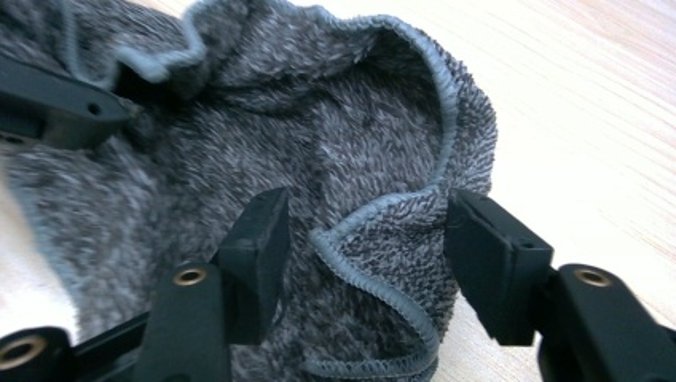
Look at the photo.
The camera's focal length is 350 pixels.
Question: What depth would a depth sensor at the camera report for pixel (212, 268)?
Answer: 63 mm

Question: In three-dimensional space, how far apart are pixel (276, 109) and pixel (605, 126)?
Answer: 193 mm

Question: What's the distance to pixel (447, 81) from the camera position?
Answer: 96 mm

